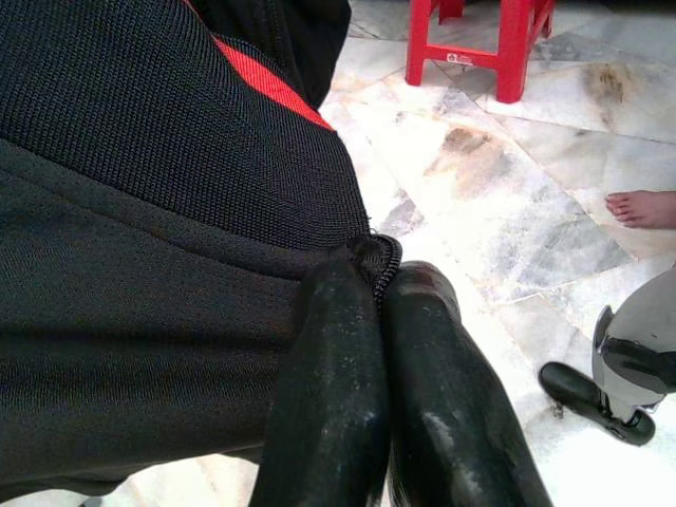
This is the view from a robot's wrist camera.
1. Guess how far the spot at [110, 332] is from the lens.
9.1 centimetres
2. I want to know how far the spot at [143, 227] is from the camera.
9.3 centimetres
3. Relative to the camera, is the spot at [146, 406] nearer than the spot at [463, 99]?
yes
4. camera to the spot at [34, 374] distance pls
8.6 centimetres
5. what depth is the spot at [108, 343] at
9.0 centimetres
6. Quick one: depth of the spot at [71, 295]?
8.9 centimetres
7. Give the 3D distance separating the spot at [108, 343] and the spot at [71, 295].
1.3 centimetres
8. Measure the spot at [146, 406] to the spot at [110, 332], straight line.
1.7 centimetres
